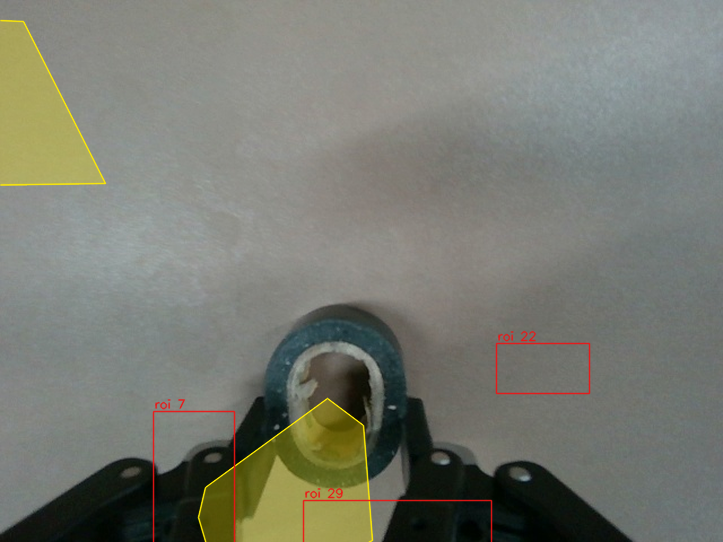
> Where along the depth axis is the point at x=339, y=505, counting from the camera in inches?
6.5 inches
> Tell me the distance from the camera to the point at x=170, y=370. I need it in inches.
6.2 inches
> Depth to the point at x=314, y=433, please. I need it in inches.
6.0 inches
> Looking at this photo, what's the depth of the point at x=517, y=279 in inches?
5.8 inches
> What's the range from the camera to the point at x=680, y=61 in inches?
5.3 inches
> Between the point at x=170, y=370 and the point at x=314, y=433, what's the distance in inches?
2.2 inches
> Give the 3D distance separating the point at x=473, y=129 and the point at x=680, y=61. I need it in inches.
2.6 inches
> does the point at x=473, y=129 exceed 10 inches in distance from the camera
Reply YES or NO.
NO
